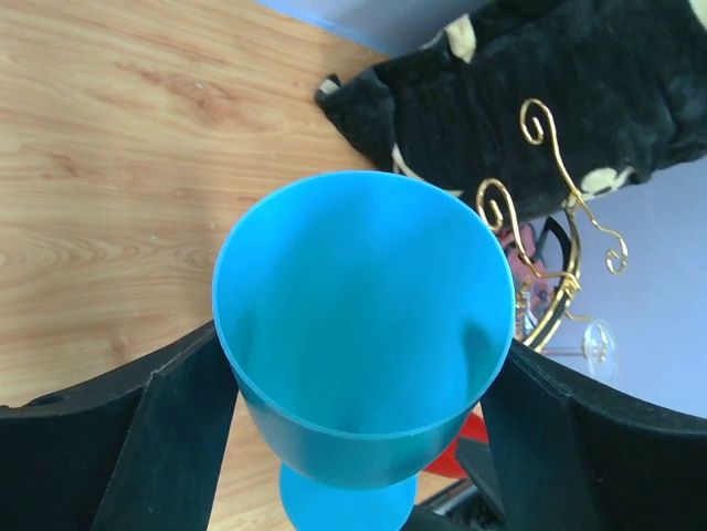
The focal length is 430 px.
Please verify whether the lens is less than 450 millimeters from the spot at (657, 235).
(1) Yes (2) No
(2) No
How much distance separates the camera from the spot at (467, 345)?
(1) 66 millimeters (2) 137 millimeters (3) 32 millimeters
(2) 137 millimeters
For the spot at (175, 437) and the spot at (615, 309), which is farther from the camera?
(1) the spot at (615, 309) (2) the spot at (175, 437)
(1) the spot at (615, 309)
